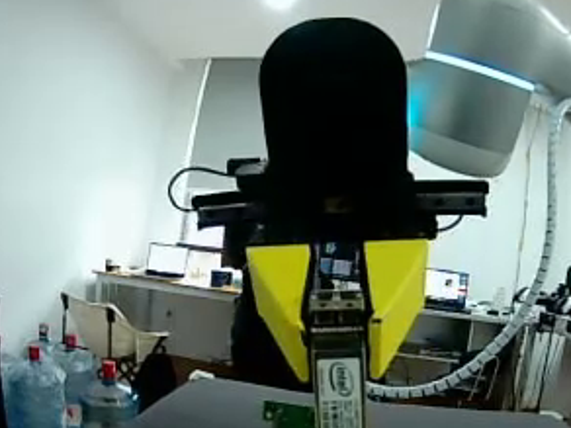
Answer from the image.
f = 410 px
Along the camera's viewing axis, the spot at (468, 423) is 0.6 m out.
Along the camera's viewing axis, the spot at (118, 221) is 2.9 m out.
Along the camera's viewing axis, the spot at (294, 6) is 2.5 m out.
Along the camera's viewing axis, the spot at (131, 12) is 2.6 m out.
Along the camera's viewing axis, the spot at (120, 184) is 2.9 m out.
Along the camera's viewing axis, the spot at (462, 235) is 2.9 m out.
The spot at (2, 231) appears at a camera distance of 1.8 m.
